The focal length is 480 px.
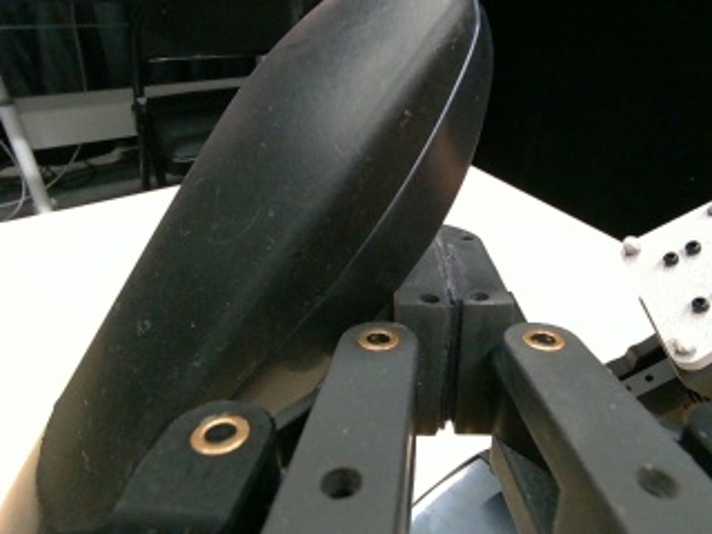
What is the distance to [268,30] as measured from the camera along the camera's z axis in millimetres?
1195

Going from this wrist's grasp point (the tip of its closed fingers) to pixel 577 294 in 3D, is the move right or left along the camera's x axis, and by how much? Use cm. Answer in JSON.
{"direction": "right", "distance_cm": 15.9}

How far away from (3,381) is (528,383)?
1.071ft

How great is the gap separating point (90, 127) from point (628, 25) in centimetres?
147.7

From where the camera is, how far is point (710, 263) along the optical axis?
133 millimetres

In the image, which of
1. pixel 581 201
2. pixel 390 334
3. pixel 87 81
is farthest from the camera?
pixel 87 81

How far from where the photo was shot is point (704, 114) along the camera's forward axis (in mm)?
804

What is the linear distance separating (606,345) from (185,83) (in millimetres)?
1626

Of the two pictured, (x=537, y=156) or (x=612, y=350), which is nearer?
(x=612, y=350)

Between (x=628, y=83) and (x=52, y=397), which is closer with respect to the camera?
(x=52, y=397)

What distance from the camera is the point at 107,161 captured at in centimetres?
202.2

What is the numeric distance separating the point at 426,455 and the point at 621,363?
0.112 metres

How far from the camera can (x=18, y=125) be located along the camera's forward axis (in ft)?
4.678

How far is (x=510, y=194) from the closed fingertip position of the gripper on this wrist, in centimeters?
45.0

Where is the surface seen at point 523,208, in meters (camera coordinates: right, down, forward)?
(0.179, -0.063, 0.499)

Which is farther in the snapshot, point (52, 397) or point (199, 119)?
point (199, 119)

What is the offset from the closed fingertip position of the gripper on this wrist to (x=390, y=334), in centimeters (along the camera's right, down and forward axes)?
(-1.5, 0.9, -3.3)

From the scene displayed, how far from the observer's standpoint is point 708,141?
80.8cm

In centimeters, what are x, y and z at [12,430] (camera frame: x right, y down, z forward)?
(-17.9, 8.5, 26.8)

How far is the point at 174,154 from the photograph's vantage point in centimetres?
113.6

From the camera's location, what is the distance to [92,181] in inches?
74.18

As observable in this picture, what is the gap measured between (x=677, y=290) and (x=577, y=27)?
103.3cm

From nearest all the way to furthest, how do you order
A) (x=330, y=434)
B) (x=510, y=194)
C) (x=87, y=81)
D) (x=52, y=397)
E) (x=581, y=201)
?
(x=330, y=434) < (x=52, y=397) < (x=510, y=194) < (x=581, y=201) < (x=87, y=81)

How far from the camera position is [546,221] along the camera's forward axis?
48.0 cm

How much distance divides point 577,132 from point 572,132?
0.034 ft

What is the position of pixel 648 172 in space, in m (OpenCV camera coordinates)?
(0.589, -0.191, 0.919)

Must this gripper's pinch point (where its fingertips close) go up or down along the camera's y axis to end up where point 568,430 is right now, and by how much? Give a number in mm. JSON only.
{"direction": "down", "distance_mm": 17}
